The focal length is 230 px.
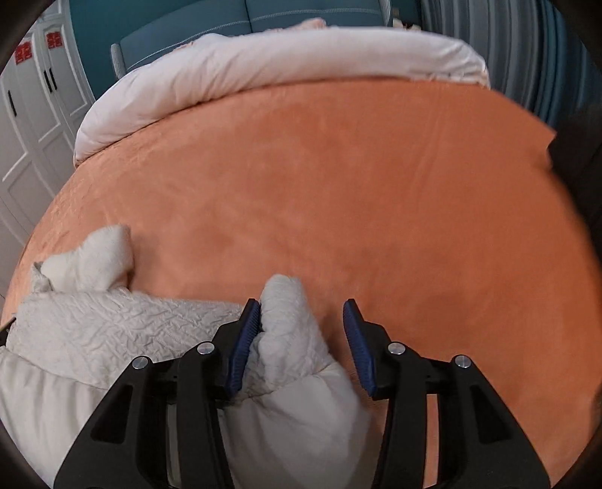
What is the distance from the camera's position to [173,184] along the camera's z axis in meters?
0.269

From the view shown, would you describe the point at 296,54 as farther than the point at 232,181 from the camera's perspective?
Yes

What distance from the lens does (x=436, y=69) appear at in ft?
1.624

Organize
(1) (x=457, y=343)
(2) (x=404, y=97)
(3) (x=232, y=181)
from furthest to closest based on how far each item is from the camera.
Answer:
(2) (x=404, y=97)
(3) (x=232, y=181)
(1) (x=457, y=343)

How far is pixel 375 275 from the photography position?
150 millimetres

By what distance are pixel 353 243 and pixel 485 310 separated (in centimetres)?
11.2

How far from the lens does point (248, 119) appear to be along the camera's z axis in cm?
37.1

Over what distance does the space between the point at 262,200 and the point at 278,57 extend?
51.9cm

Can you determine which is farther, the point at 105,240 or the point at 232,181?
the point at 232,181

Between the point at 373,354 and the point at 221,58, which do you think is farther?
the point at 221,58

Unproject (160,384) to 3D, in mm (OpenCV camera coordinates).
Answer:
(-51, 51, 62)

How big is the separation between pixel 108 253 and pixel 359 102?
0.448 m

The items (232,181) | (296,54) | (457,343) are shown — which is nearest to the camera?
(457,343)

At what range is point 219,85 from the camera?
0.518 meters

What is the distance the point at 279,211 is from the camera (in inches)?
7.95

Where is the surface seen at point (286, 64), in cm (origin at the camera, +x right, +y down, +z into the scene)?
(-3.9, -48.1, 47.7)

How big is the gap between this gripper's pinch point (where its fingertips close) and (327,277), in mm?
35

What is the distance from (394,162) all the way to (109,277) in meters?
0.300

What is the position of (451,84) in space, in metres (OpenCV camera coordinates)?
(0.500, -0.535, 0.499)

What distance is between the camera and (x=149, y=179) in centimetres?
30.0

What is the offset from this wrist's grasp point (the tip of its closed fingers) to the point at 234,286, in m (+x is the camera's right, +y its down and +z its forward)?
(-0.049, -0.007, 0.032)

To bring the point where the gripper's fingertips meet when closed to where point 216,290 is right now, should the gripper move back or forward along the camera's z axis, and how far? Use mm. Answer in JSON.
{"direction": "forward", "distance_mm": 31}

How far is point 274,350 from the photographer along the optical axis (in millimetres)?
95

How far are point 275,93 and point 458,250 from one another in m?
0.530

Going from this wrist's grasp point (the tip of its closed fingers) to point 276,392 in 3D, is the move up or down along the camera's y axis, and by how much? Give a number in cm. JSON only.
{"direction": "down", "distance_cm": 2.8}

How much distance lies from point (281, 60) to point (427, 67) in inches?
18.40

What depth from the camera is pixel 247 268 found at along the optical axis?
6.67 inches
